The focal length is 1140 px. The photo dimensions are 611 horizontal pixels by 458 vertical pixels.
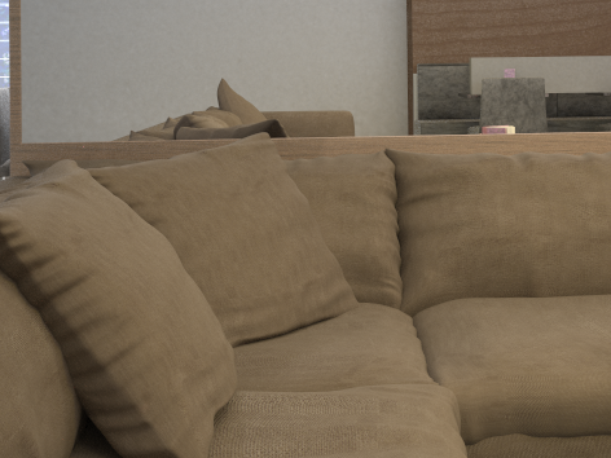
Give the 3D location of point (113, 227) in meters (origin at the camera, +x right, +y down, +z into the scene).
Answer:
(-0.24, -0.01, 1.51)

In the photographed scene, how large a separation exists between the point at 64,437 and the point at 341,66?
131cm

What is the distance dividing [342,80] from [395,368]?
894 mm

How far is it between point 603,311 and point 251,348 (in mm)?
638

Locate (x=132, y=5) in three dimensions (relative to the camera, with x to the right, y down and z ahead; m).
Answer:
(-0.37, -0.48, 2.46)

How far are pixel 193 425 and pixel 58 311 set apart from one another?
0.20 meters

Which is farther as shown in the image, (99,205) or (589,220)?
(589,220)

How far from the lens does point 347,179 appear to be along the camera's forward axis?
7.35 feet

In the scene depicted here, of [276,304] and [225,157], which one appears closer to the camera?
[276,304]

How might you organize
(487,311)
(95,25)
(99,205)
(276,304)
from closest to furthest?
(99,205) < (276,304) < (487,311) < (95,25)

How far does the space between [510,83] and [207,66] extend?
66 centimetres

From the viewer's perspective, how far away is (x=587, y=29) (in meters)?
2.46

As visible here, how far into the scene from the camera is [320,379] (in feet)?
5.69

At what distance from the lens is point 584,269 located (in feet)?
7.09

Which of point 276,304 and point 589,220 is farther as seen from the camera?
point 589,220

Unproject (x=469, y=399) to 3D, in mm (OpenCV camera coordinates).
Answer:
(238, 244, 1699)

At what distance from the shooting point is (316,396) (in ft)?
5.26

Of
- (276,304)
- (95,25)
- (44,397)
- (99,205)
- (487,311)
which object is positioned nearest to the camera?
(44,397)

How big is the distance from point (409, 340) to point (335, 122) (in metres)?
0.69

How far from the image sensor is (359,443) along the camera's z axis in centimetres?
142

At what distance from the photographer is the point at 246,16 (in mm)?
2465

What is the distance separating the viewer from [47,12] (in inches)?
97.2

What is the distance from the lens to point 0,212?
1.30m
